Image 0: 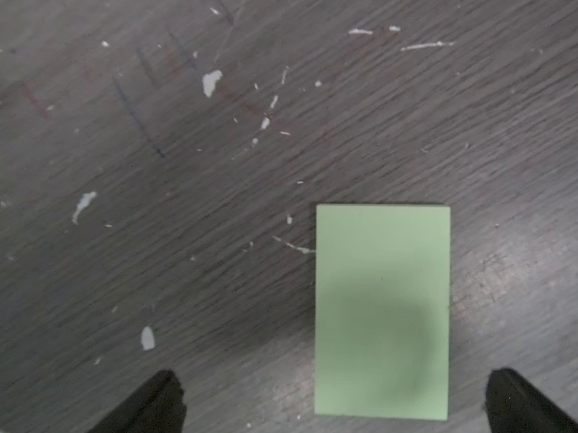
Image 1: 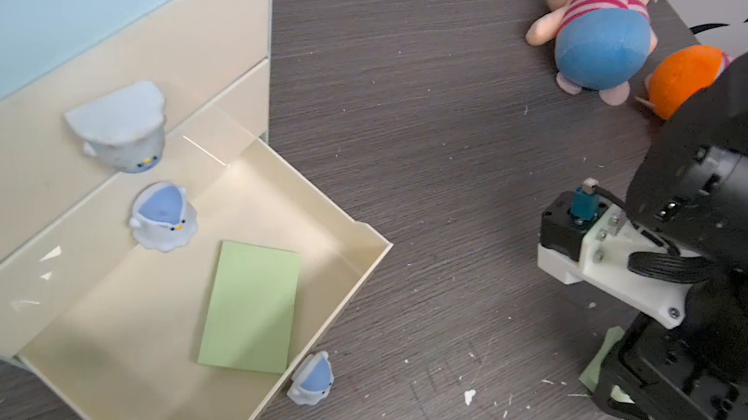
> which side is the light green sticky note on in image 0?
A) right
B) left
A
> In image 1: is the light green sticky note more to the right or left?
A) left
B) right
A
